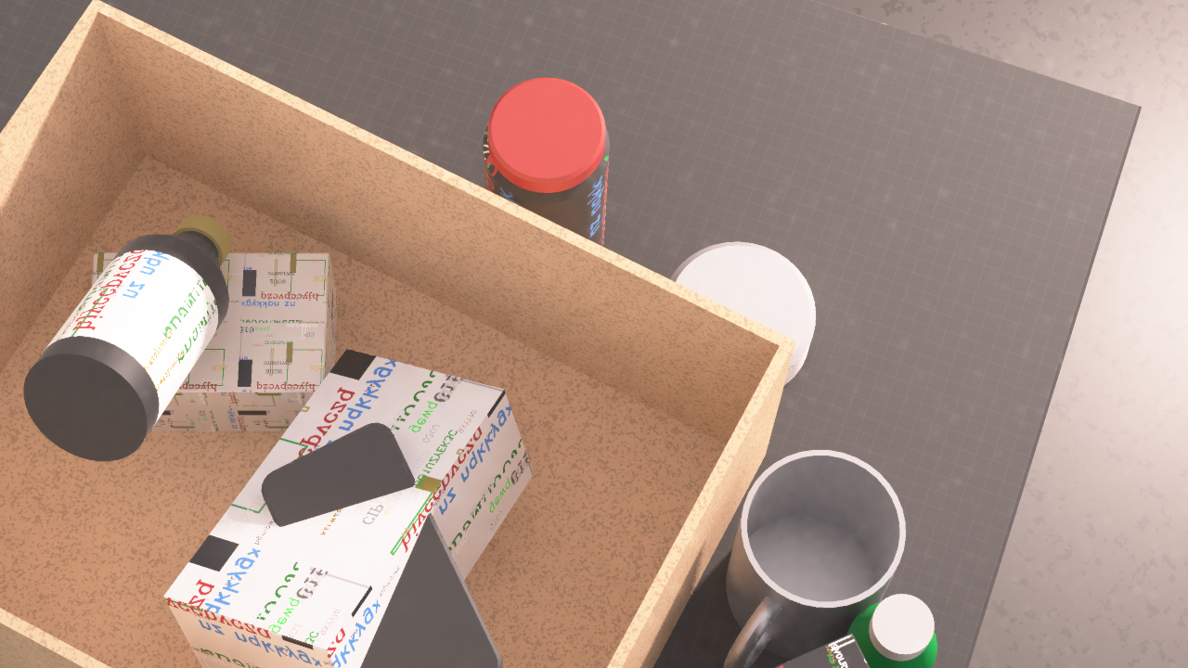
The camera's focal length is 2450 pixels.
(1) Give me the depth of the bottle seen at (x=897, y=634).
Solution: Around 118 centimetres.
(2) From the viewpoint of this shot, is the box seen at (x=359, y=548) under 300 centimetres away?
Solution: Yes.
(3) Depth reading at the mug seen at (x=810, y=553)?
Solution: Around 133 centimetres.
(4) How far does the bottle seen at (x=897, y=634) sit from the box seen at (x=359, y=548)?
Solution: Around 26 centimetres.
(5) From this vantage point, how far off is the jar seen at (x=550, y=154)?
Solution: Around 125 centimetres.
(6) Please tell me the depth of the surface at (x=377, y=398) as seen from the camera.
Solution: Around 127 centimetres.
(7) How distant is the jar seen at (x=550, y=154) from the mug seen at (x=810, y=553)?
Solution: Around 26 centimetres.
